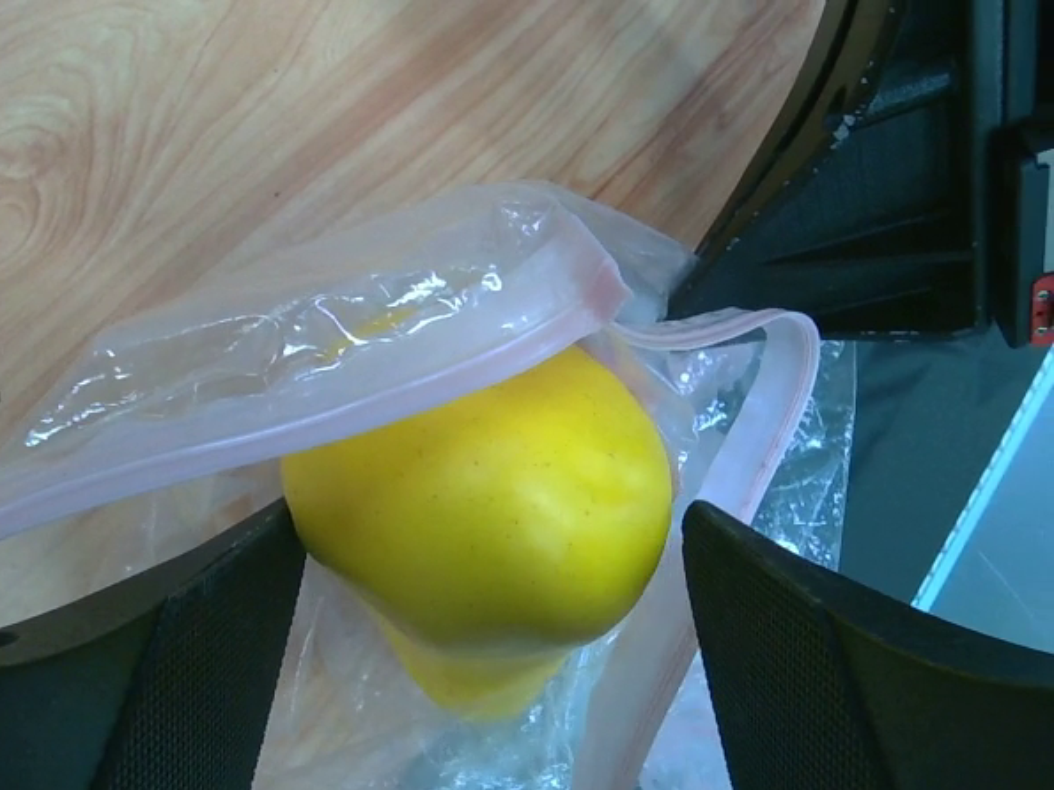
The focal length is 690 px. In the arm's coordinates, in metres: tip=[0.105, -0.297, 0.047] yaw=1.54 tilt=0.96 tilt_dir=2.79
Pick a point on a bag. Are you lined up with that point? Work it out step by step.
Bag: pixel (170, 371)
Going straight down, the gripper lands at: (493, 525)
Error right in the image: about -0.065 m
Error up in the image: about 0.033 m
Image right, in the arm's axes = (cos(yaw), sin(yaw)) = (cos(1.54), sin(1.54)) = (0.031, 1.000)
Image up, in the arm's axes = (-sin(yaw), cos(yaw)) = (-1.000, 0.031)
Move = error right * image right + error up * image up = -0.065 * (0.031, 1.000) + 0.033 * (-1.000, 0.031) = (-0.035, -0.064) m
Target = tip + move = (0.105, -0.297) + (-0.035, -0.064) = (0.070, -0.361) m
Length of the move = sqrt((-0.035)^2 + (-0.064)^2) = 0.073 m
Lined up (within 0.02 m)? 0.073 >= 0.02, so no
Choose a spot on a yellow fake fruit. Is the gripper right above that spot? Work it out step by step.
Yellow fake fruit: pixel (496, 521)
Going straight down, the gripper lands at: (493, 525)
Error right in the image: about -0.014 m
Error up in the image: about 0.005 m
Image right, in the arm's axes = (cos(yaw), sin(yaw)) = (cos(1.54), sin(1.54)) = (0.031, 1.000)
Image up, in the arm's axes = (-sin(yaw), cos(yaw)) = (-1.000, 0.031)
Move = error right * image right + error up * image up = -0.014 * (0.031, 1.000) + 0.005 * (-1.000, 0.031) = (-0.005, -0.014) m
Target = tip + move = (0.105, -0.297) + (-0.005, -0.014) = (0.100, -0.311) m
Length of the move = sqrt((-0.005)^2 + (-0.014)^2) = 0.015 m
Lined up (within 0.02 m)? 0.015 < 0.02, so yes
